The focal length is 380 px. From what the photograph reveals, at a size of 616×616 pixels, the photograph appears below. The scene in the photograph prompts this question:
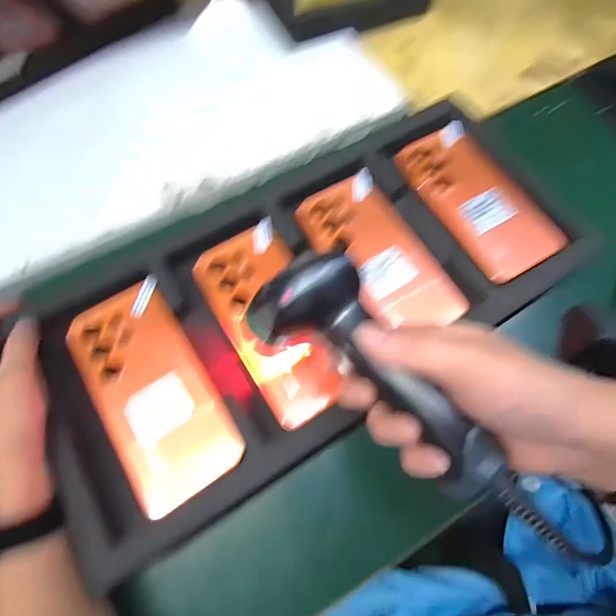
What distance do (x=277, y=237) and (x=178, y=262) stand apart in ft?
0.301

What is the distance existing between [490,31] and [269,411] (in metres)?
0.624

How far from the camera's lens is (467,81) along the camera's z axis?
1.656ft

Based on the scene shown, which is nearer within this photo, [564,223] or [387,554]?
[387,554]

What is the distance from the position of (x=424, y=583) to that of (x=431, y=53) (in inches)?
25.72

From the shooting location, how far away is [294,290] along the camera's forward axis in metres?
0.214

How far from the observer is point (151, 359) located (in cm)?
31.1

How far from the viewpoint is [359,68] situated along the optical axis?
1.636 ft

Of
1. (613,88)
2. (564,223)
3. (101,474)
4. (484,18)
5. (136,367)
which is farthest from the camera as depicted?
(484,18)

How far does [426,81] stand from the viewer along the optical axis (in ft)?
1.630

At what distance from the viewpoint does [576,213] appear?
364 millimetres

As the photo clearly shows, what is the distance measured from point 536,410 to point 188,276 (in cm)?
27.3

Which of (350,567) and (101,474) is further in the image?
(350,567)

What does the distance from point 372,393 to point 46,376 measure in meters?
0.241

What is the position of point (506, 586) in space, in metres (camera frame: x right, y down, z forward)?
(0.193, 0.272, 0.371)

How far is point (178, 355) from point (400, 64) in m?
0.471

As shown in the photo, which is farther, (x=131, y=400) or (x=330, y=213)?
(x=330, y=213)

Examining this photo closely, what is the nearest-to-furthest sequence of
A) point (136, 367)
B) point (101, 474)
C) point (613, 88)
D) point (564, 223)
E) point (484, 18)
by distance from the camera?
point (101, 474)
point (136, 367)
point (564, 223)
point (613, 88)
point (484, 18)

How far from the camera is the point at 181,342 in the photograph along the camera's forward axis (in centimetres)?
31.5

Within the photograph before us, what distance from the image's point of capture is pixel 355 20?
510 mm

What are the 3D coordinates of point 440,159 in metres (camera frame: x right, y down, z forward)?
(0.136, -0.151, 0.388)

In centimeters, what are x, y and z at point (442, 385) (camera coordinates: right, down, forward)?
(6.4, 3.7, 18.2)

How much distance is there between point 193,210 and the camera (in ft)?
1.358
